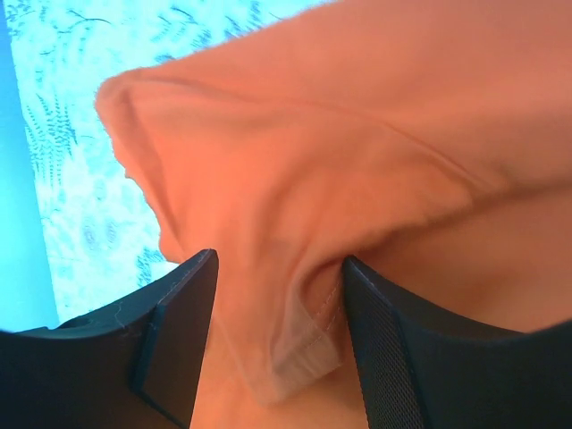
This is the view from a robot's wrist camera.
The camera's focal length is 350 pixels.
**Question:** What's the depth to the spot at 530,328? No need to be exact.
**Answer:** The spot at 530,328 sits about 0.12m away.

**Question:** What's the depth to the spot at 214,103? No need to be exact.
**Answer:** The spot at 214,103 sits about 0.18m away.

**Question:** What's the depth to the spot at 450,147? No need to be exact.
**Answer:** The spot at 450,147 sits about 0.12m away.

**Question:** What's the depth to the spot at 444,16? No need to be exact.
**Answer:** The spot at 444,16 sits about 0.12m away.

